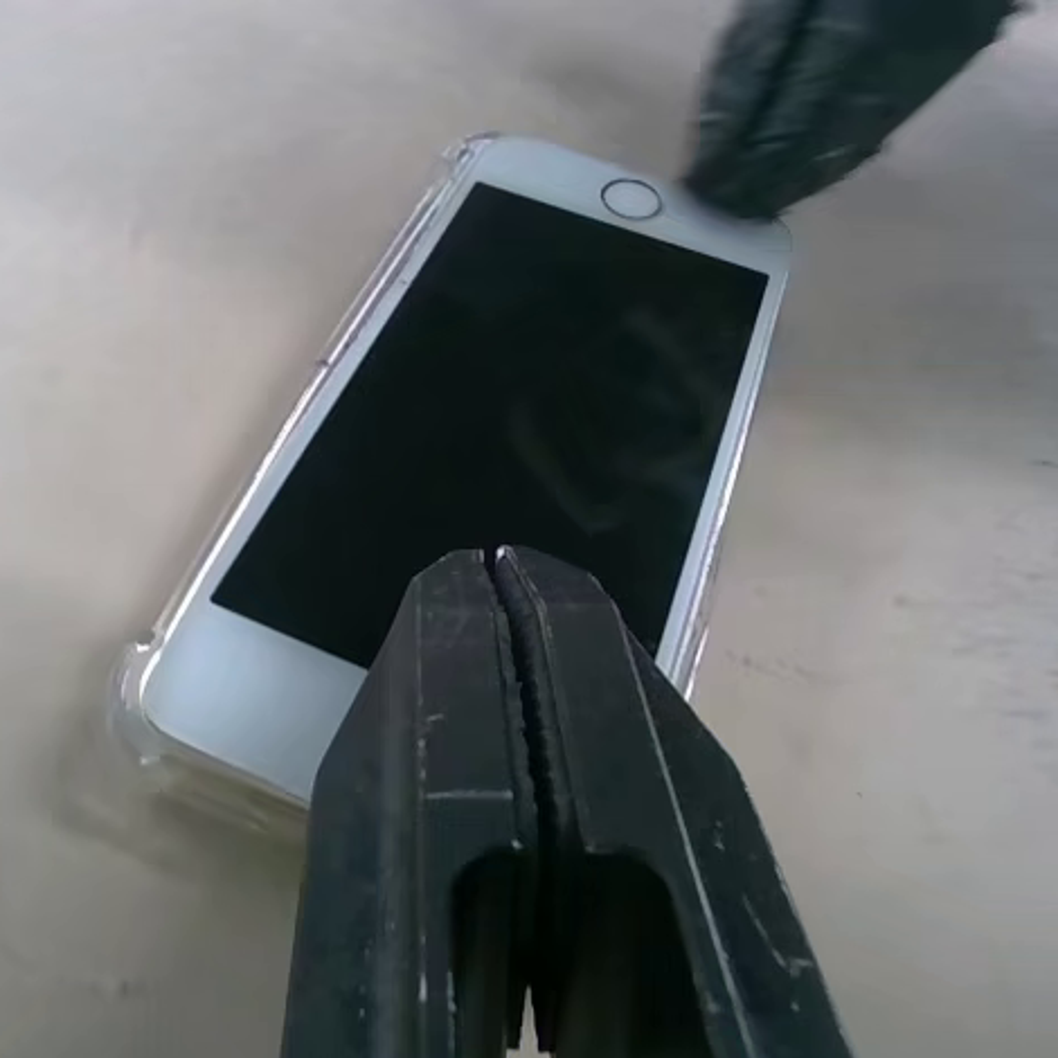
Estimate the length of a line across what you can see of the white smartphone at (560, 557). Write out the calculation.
Actual size ≈ 6.3 cm
Endpoints: (306, 392), (699, 647)
Size in the image = √((699 − 306)² + (647 − 392)²) = 468 px
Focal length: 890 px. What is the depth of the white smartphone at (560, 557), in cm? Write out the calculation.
Depth = focal length × actual size / size in the image = 890 × 6.3 / 468 = 12.0 cm
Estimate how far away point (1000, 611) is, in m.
0.124
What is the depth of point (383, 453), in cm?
11.6
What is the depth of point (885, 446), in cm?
13.7
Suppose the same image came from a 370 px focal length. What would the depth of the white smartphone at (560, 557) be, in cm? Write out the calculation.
Depth = focal length × actual size / size in the image = 370 × 6.3 / 468 = 5.0 cm
